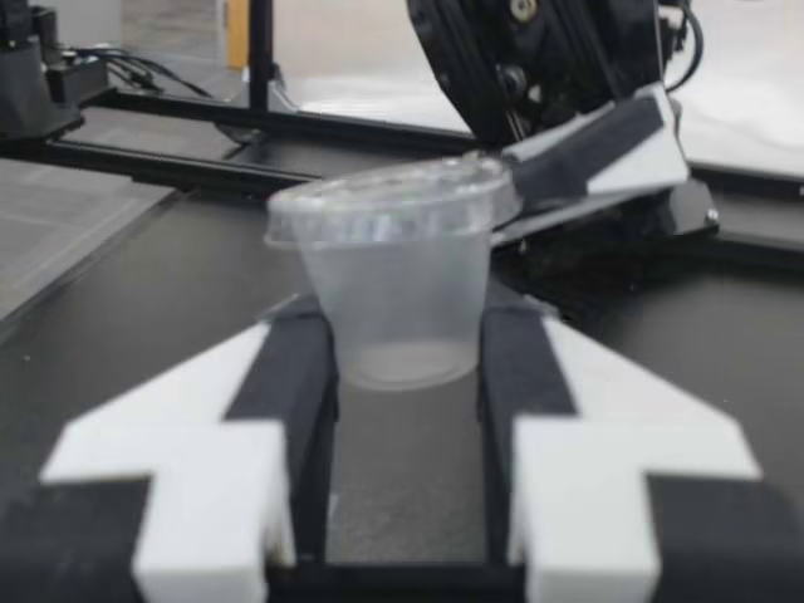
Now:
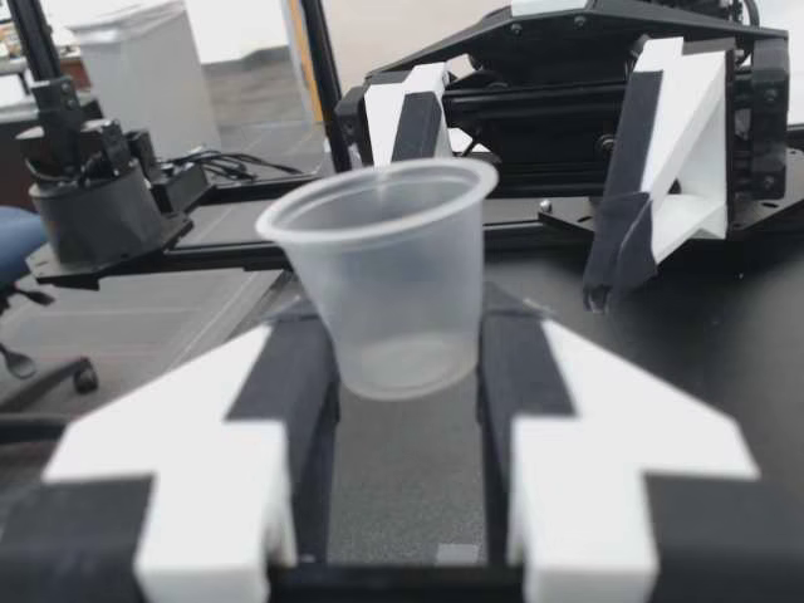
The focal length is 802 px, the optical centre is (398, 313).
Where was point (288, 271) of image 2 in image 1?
[180, 191]
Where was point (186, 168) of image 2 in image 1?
[88, 61]
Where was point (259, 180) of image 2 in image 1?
[165, 94]
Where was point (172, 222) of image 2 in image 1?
[62, 114]
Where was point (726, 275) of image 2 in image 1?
[620, 286]
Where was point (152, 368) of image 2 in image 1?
[0, 277]
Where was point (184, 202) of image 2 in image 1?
[78, 96]
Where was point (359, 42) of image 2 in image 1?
out of view
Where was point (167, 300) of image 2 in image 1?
[31, 210]
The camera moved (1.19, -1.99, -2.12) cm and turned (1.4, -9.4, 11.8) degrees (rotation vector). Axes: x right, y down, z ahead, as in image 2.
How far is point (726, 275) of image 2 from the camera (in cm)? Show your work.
Match in image 1: (620, 286)
Lens distortion: small
Without the rotation = (620, 286) rotated by (-1.4, 9.4, -11.8) degrees = (759, 243)
Disparity in x = 759 − 726 = 33 px
Pixels from centre = 759 − 398 = 361 px
Depth = (focal length × move right − pixels from centre × move ahead) ÷ disparity = (802 × 1.19 − 361 × (-2.12)) ÷ 33 = (954.38 − (-765.32)) ÷ 33 = 1719.7 ÷ 33 = 52.1 cm
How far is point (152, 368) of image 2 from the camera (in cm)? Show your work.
Match in image 1: (0, 277)
Lens distortion: small
Without the rotation = (0, 277) rotated by (-1.4, 9.4, -11.8) degrees = (155, 362)
Disparity in y = 362 − 368 = -6 px, too small to triangulate
Estimated depth ≈ 224.4 cm
